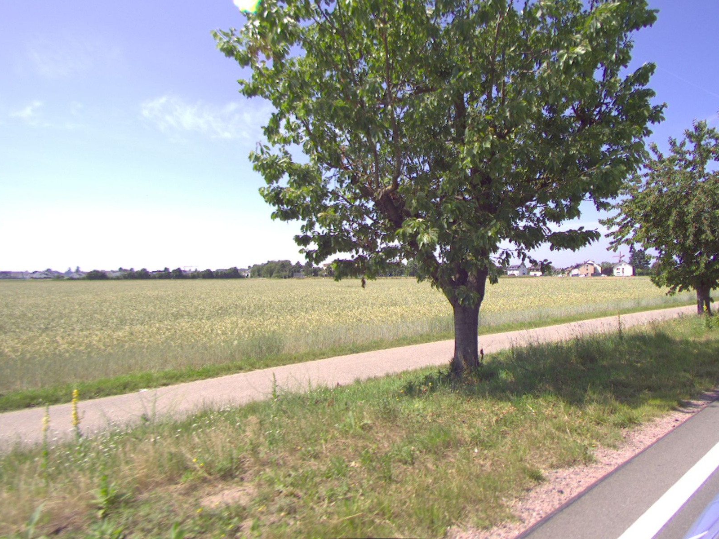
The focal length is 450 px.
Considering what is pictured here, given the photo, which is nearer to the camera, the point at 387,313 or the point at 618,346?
the point at 618,346

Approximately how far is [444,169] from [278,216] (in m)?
2.79

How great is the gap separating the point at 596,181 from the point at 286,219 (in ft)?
14.8

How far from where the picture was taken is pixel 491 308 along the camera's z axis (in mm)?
19505

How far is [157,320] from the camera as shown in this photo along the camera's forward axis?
14734 mm

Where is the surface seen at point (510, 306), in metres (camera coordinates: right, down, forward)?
(6.75, 1.58, 19.63)

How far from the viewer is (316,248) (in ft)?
23.3

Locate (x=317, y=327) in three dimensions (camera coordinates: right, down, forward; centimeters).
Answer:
(-133, 176, 1421)

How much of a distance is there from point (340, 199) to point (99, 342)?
754 cm

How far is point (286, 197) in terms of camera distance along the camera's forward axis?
21.1ft

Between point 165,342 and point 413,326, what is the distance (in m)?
8.49

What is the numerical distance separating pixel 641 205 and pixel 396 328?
11322 mm

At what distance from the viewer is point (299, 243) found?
752cm

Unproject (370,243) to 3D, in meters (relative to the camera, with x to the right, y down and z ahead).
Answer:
(0.17, -0.40, 7.22)

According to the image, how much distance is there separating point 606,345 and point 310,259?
5.98 meters

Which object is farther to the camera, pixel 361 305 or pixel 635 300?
pixel 635 300

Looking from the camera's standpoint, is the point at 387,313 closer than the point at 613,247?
Yes

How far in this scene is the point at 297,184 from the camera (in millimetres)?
6868

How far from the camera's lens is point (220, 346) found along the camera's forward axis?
12.0 m

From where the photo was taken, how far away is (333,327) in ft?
46.1

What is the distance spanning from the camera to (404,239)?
5.39m

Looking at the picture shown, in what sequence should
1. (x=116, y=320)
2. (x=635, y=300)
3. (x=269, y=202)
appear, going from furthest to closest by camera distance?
(x=635, y=300), (x=116, y=320), (x=269, y=202)

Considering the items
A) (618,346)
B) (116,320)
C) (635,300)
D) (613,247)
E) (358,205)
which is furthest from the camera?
(635,300)
